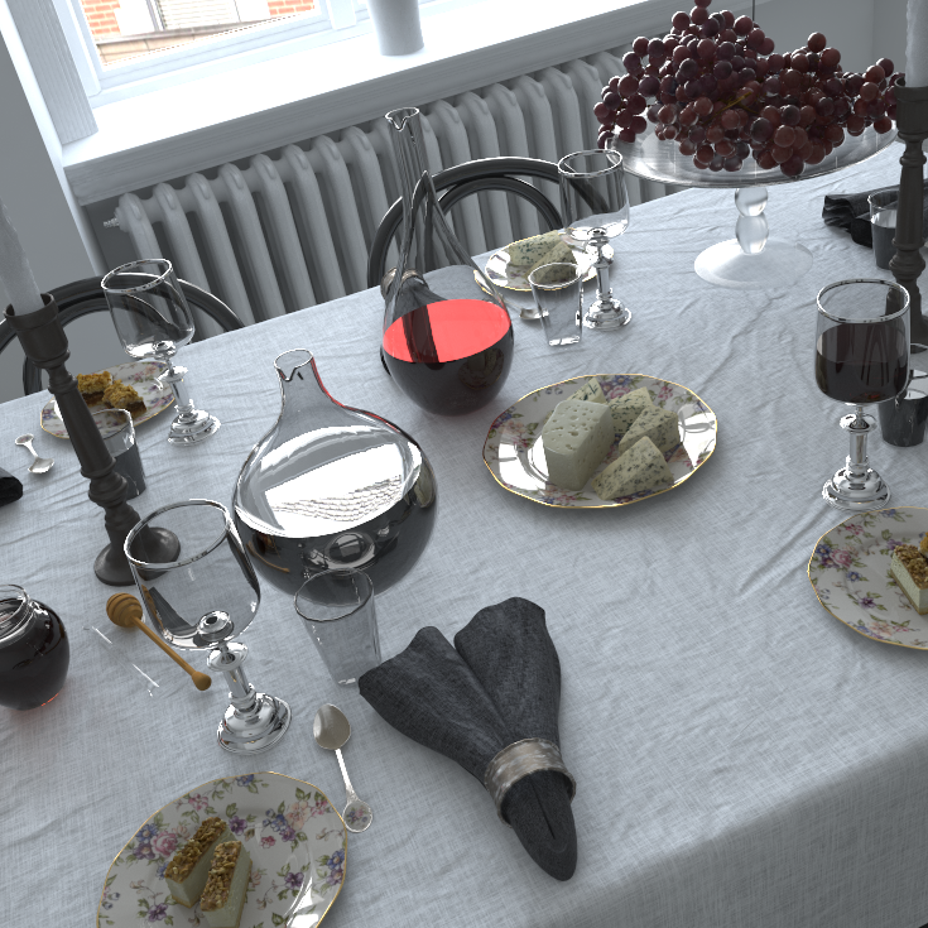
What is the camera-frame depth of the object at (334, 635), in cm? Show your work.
Edges: (342, 570), (343, 686)
Actual size across the view ~ 9.9 cm
Size in pixels = sqrt((343 - 342)**2 + (686 - 570)**2) = 116 px
Focal length ~ 1120 px
Distance from the camera = focal length * actual size / size in pixels = 1120 * 9.9 / 116 = 95.6 cm
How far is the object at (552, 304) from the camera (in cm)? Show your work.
Edges: (552, 262), (575, 344)
Actual size across the view ~ 10.6 cm
Size in pixels = sqrt((575 - 552)**2 + (344 - 262)**2) = 85 px
Distance from the camera = focal length * actual size / size in pixels = 1120 * 10.6 / 85 = 139.7 cm
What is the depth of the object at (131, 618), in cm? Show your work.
Edges: (111, 595), (201, 690)
Actual size across the view ~ 12.3 cm
Size in pixels = sqrt((201 - 111)**2 + (690 - 595)**2) = 131 px
Distance from the camera = focal length * actual size / size in pixels = 1120 * 12.3 / 131 = 105.2 cm
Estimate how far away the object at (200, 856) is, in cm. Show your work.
Edges: (216, 816), (174, 899)
Actual size across the view ~ 6.8 cm
Size in pixels = sqrt((216 - 174)**2 + (899 - 816)**2) = 93 px
Distance from the camera = focal length * actual size / size in pixels = 1120 * 6.8 / 93 = 81.9 cm
